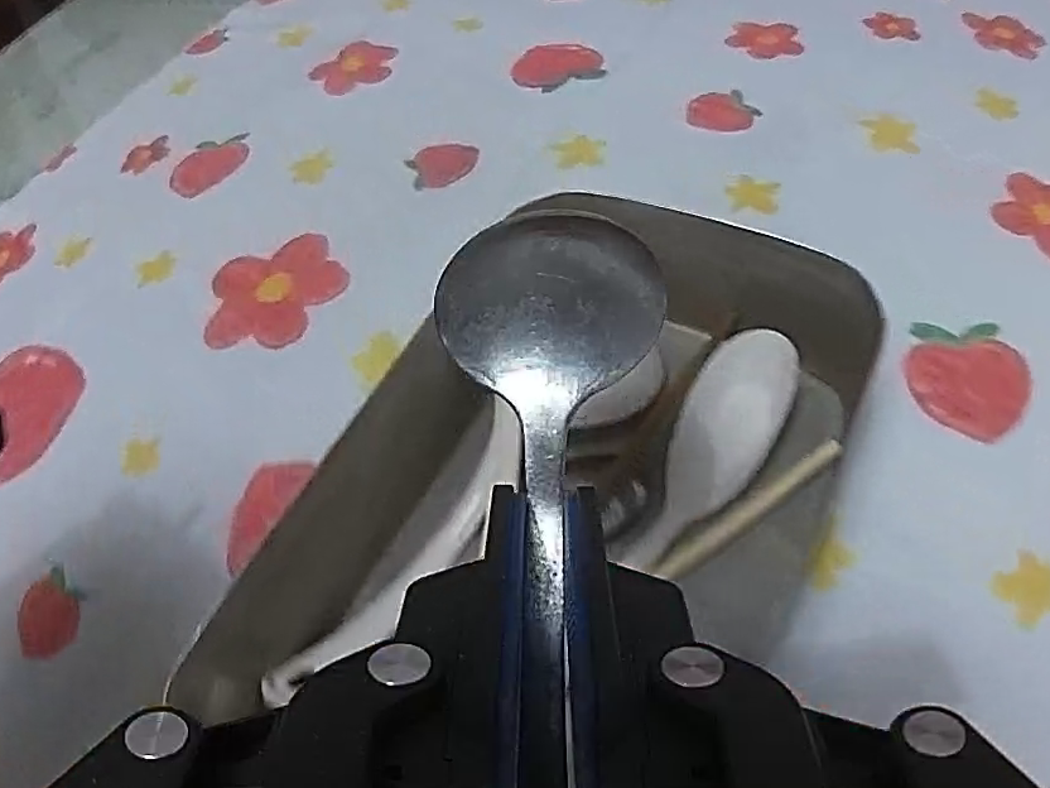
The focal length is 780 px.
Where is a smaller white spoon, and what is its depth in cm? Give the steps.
Position in the image: (738, 402)
Edge pixels: (672, 434), (755, 475)
Size in pixels = sqrt((755 - 672)^2 + (475 - 434)^2) = 93 px
True size: about 2.9 cm
Depth = focal length * true size / size in pixels = 780 * 2.9 / 93 = 24.3 cm
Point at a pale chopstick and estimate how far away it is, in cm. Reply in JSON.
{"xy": [774, 493], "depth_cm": 22.6}
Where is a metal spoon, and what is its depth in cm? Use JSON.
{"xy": [549, 310], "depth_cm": 14.4}
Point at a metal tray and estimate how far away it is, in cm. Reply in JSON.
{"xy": [403, 452], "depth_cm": 22.9}
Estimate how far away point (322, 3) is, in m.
0.53
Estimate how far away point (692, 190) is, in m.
0.33
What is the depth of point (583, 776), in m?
0.07
